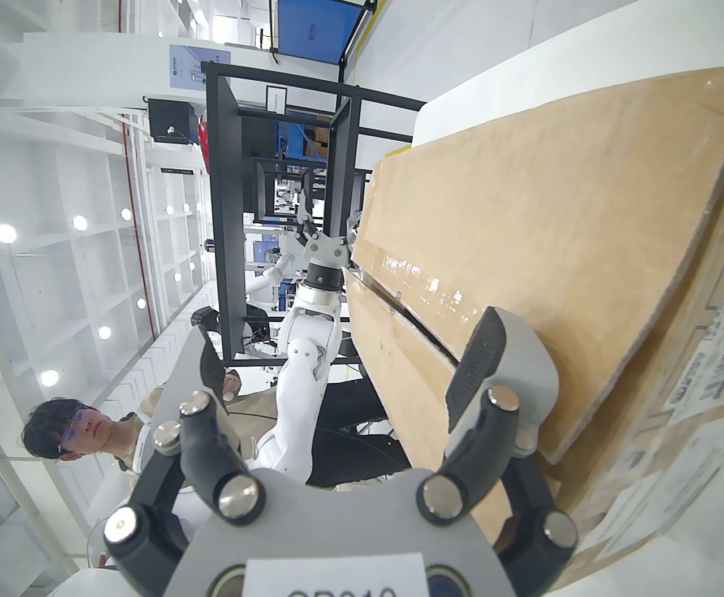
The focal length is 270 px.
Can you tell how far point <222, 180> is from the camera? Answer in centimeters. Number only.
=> 66.9
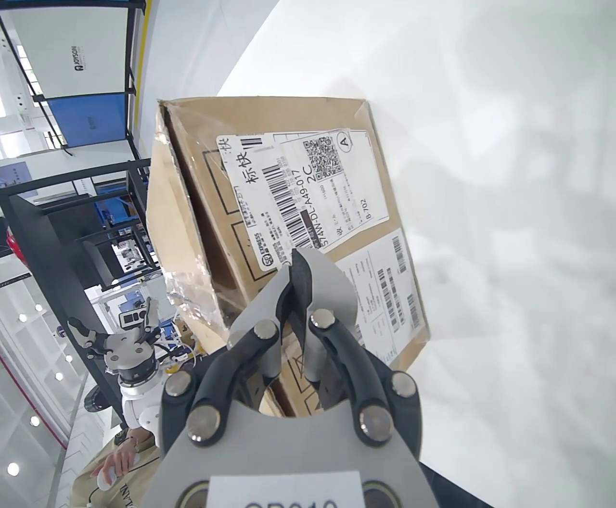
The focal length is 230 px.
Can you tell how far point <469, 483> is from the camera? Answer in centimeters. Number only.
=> 25.7
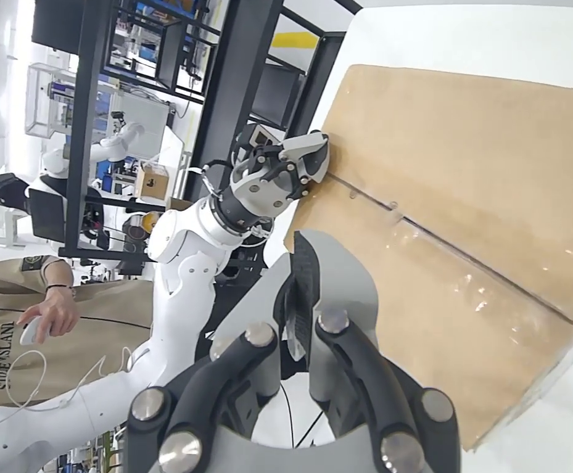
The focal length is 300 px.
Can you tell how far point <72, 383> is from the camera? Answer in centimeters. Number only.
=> 73.2
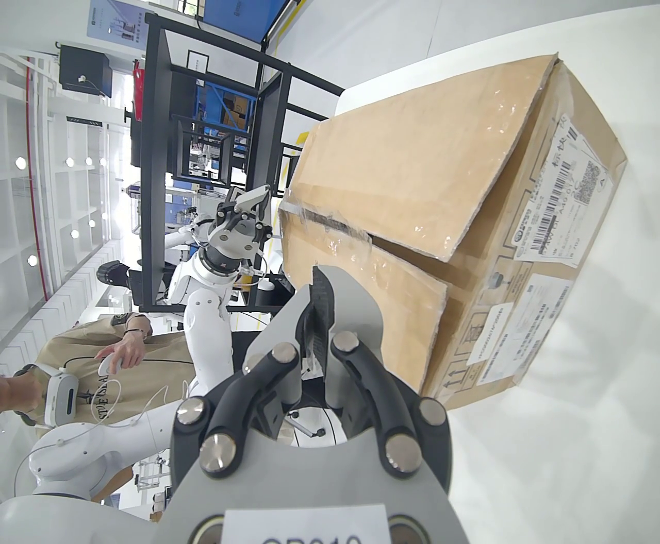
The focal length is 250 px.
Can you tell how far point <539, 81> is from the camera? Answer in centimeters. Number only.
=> 11.4
